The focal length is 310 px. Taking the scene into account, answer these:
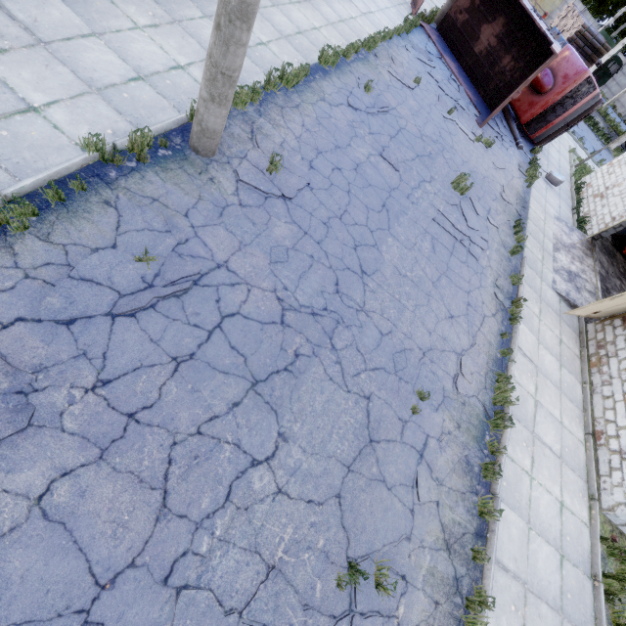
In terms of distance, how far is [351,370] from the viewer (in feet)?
18.0

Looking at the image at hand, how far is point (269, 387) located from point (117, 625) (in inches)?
110

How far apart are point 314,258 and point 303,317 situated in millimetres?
1312

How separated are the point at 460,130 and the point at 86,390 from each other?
1474 centimetres

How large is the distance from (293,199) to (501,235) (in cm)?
796

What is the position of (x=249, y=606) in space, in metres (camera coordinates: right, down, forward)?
(-0.71, 3.31, 3.52)

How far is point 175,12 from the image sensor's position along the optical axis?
6848 millimetres

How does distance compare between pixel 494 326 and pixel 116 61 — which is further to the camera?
pixel 494 326

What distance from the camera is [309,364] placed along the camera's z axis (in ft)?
16.8

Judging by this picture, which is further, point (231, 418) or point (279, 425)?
point (279, 425)

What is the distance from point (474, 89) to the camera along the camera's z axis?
49.8 ft

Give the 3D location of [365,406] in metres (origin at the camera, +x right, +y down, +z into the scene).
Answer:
(0.89, 1.59, 5.33)

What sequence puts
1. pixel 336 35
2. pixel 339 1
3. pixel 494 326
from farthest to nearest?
pixel 339 1 → pixel 336 35 → pixel 494 326

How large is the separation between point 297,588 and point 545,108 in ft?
67.2

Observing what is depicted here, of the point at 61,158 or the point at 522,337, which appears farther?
the point at 522,337

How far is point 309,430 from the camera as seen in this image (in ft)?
15.4

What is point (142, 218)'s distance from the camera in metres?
4.59

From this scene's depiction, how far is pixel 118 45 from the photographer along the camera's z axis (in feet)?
18.8

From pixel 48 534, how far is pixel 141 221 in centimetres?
381

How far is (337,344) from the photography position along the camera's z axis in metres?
5.55

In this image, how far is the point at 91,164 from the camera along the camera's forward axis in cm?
462

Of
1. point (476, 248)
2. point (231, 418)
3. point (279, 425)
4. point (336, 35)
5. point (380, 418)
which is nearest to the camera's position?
point (231, 418)

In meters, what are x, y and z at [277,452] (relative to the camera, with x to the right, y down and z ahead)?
(-0.50, 1.93, 4.34)
